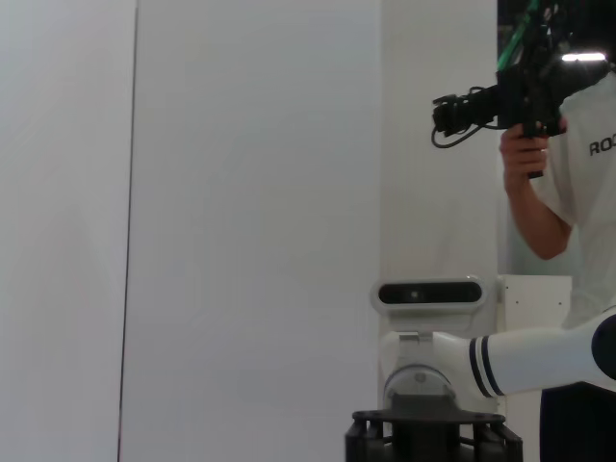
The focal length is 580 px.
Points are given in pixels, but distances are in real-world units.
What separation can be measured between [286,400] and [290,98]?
45.5 centimetres

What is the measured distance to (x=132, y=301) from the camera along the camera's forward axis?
2.941 ft

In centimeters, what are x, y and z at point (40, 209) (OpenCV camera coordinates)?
(-30.8, -2.9, 69.9)

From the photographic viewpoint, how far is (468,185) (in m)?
1.65

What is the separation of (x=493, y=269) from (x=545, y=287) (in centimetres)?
30.6

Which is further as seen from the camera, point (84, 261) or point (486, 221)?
point (486, 221)

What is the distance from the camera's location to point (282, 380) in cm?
86.5

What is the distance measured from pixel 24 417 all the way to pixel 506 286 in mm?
1514

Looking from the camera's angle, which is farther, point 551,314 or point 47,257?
point 551,314

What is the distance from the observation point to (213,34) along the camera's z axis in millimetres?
919

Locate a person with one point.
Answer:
(568, 154)

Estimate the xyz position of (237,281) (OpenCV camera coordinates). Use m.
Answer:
(-0.097, 0.072, 0.885)

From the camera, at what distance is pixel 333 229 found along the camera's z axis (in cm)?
87.6

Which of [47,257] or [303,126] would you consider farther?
[303,126]

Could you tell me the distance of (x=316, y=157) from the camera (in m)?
0.89

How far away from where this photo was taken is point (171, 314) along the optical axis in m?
0.89

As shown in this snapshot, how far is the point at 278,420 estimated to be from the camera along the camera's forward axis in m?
0.86

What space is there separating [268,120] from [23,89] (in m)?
0.36
